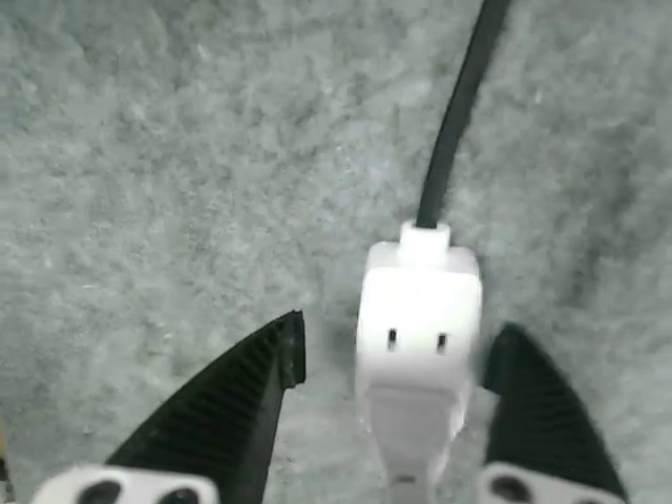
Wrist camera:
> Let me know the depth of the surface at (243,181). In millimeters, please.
~122 millimeters.
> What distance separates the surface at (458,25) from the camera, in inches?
~3.9 inches.
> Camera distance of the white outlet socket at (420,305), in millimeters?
~111 millimeters.
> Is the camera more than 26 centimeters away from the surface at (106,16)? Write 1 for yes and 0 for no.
0
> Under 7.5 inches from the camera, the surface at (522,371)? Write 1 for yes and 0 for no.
1
